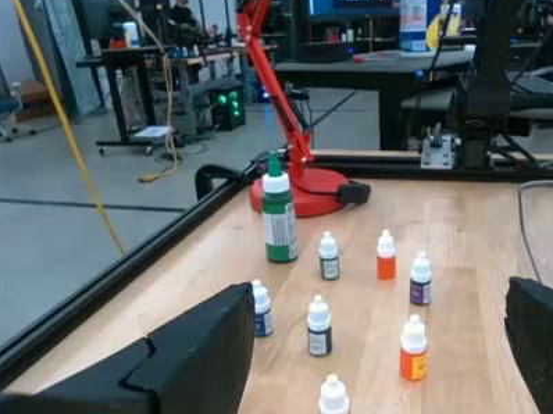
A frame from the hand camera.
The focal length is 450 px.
Input: What move do the gripper fingers need, in their own frame, to reach the bottles at column 320, row 327? [inches] Answer in JSON. Use signs: + is left and up and forward.
Output: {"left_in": 0.9, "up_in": -5.5, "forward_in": 7.6}
